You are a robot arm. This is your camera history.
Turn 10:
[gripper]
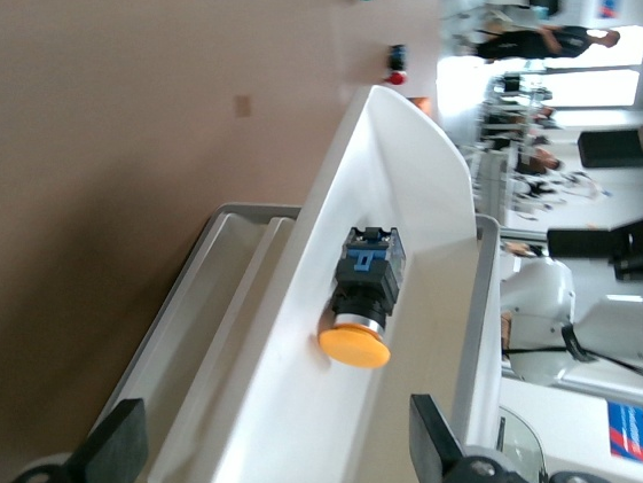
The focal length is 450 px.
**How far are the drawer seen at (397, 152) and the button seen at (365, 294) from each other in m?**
The distance separating the drawer seen at (397, 152) and the button seen at (365, 294) is roughly 0.12 m.

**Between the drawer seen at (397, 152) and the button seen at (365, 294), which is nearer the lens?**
Looking at the button seen at (365, 294) and the drawer seen at (397, 152), what sits nearer the lens is the button.

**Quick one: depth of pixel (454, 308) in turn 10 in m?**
The scene depth at pixel (454, 308) in turn 10 is 0.36 m.

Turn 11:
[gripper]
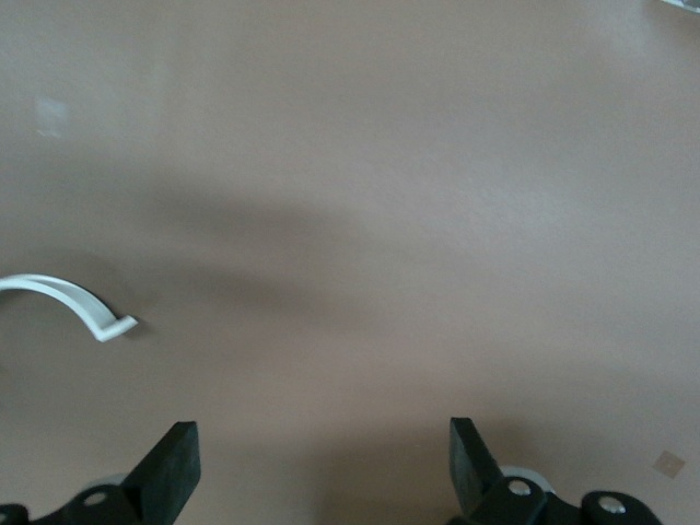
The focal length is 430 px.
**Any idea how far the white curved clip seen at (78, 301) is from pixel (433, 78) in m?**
The distance separating the white curved clip seen at (78, 301) and pixel (433, 78) is roughly 0.37 m.

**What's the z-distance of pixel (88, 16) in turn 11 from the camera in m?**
The camera's distance to pixel (88, 16) in turn 11 comes out to 0.35 m.

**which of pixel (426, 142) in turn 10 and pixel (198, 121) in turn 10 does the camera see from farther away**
Checking pixel (426, 142) in turn 10 against pixel (198, 121) in turn 10, the farther from the camera turns out to be pixel (198, 121) in turn 10.

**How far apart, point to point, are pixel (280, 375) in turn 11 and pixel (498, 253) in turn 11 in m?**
In the real scene, pixel (280, 375) in turn 11 and pixel (498, 253) in turn 11 are separated by 0.24 m, point to point.

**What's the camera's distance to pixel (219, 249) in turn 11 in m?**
The range from the camera to pixel (219, 249) in turn 11 is 0.39 m.

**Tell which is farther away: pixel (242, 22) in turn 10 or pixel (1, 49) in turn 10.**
Comparing pixel (242, 22) in turn 10 with pixel (1, 49) in turn 10, the object at greater depth is pixel (242, 22) in turn 10.

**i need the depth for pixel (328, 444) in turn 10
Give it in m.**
The picture puts pixel (328, 444) in turn 10 at a depth of 0.28 m.

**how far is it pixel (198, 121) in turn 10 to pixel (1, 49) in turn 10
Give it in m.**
Straight-line distance, pixel (198, 121) in turn 10 to pixel (1, 49) in turn 10: 0.19 m.

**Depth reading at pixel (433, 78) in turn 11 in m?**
Pixel (433, 78) in turn 11 has a depth from the camera of 0.37 m.

